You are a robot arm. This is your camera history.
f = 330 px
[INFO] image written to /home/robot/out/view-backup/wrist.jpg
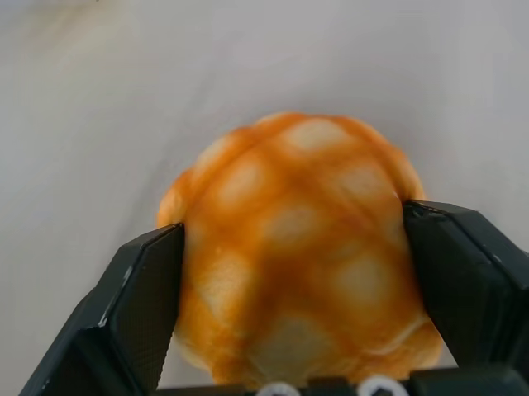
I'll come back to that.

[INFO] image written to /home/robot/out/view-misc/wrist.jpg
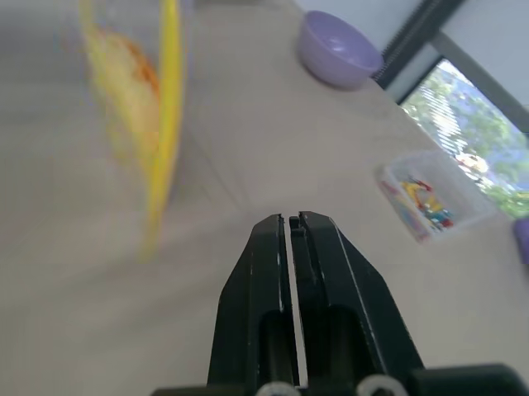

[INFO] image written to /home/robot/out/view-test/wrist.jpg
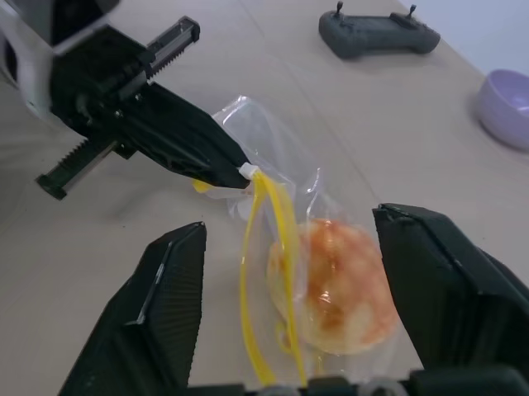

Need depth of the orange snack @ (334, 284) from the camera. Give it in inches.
8.3
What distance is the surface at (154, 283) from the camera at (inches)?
2.6
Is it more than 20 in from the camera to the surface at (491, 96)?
No.
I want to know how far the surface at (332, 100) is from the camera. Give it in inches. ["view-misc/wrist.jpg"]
17.3
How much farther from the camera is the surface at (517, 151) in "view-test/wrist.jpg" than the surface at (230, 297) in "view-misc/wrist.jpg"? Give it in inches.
14.0
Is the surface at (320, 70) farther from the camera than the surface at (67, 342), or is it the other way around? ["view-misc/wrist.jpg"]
surface at (320, 70)
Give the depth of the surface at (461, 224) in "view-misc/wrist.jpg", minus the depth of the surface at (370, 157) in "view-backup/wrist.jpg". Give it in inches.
12.0
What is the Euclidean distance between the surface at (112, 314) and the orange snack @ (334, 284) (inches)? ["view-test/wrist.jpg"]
6.7
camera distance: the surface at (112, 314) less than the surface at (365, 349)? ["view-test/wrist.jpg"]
Yes.
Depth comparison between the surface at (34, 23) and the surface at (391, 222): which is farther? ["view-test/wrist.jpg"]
surface at (34, 23)
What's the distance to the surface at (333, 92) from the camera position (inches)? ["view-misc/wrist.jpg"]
17.8
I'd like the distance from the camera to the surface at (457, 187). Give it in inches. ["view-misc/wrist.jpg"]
17.1
